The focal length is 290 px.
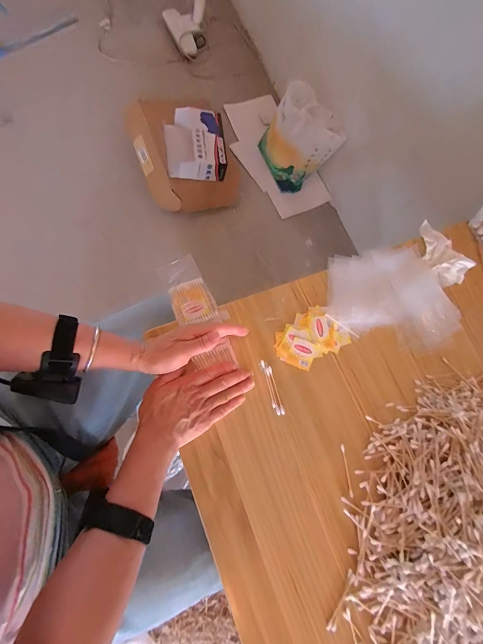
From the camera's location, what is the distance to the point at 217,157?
1.122 meters

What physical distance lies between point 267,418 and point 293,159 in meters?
1.081

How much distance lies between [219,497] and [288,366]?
8.30 inches

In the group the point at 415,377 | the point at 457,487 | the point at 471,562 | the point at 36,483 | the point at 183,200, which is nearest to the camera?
the point at 36,483

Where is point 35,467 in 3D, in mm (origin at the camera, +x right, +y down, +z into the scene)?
(-235, 166, 335)

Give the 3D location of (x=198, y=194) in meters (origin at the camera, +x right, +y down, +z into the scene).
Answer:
(-0.180, -0.532, 1.221)

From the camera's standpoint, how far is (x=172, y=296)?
477 millimetres

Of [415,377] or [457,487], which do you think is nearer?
[457,487]

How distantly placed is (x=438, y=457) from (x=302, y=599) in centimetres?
27.7

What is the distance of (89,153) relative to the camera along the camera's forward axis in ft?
5.570

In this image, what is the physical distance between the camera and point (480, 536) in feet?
1.239

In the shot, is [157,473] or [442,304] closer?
[157,473]

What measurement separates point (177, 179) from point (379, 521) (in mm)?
1244

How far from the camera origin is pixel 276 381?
0.461 metres

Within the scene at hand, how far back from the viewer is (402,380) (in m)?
0.487

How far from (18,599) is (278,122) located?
1381mm

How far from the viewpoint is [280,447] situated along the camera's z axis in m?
0.443

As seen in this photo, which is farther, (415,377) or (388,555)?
(415,377)

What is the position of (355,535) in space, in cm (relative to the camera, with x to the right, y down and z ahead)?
(16.4, 30.9, 42.5)

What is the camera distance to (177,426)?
0.389 meters

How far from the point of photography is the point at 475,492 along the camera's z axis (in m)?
0.409

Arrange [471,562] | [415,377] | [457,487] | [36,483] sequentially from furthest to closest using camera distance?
[415,377] > [457,487] > [471,562] > [36,483]

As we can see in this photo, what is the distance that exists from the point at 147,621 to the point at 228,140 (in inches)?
64.52
